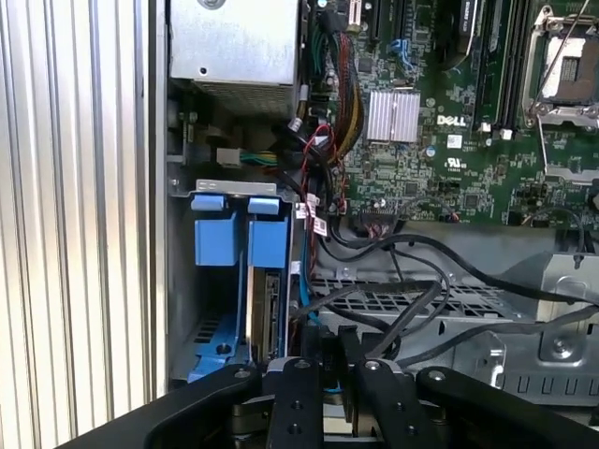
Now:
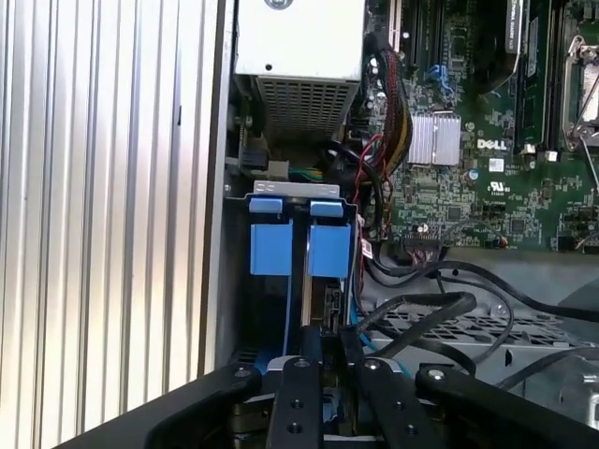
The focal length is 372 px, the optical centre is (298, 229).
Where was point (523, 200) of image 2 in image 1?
[478, 176]
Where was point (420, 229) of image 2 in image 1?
[377, 204]
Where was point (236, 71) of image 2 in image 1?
[171, 75]
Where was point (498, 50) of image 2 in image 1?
[454, 30]
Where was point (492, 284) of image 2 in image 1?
[444, 256]
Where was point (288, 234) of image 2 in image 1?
[230, 229]
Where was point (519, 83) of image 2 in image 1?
[482, 58]
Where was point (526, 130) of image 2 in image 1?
[484, 108]
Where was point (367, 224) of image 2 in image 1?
[321, 203]
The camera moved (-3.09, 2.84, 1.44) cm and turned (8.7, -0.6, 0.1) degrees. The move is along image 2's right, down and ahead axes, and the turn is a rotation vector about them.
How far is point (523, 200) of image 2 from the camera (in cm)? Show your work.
Match in image 1: (478, 176)
Lens distortion: small
Without the rotation = (478, 176) rotated by (-8.7, 0.6, -0.1) degrees = (481, 232)
Shift in x = 481 - 523 = -42 px
Pixels from centre = 481 - 298 = 183 px
Depth = (focal length * move right - pixels from centre * move ahead) / shift = (372 * (-3.09) - 183 * 1.44) / (-42) = (-1149.48 - 263.52) / (-42) = -1413 / (-42) = 33.6 cm
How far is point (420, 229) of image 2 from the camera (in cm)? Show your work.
Match in image 1: (377, 204)
Lens distortion: small
Without the rotation = (377, 204) rotated by (-8.7, 0.6, -0.1) degrees = (381, 260)
Shift in x = 381 - 420 = -39 px
Pixels from centre = 381 - 298 = 83 px
Depth = (focal length * move right - pixels from centre * move ahead) / shift = (372 * (-3.09) - 83 * 1.44) / (-39) = (-1149.48 - 119.52) / (-39) = -1269 / (-39) = 32.5 cm
